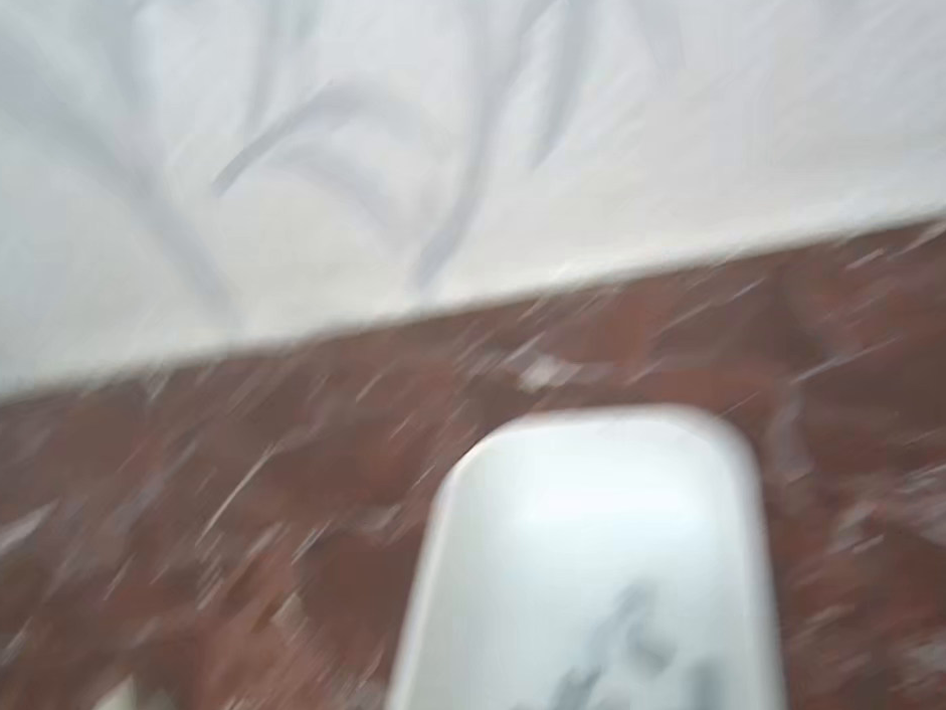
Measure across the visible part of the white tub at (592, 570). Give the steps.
Physical size ≈ 16.8 cm
Opposite edges: (390, 693), (781, 693)
Size in the image = 781 - 390 = 391 px
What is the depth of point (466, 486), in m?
0.390
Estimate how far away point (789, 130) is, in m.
0.543
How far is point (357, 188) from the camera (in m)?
0.590
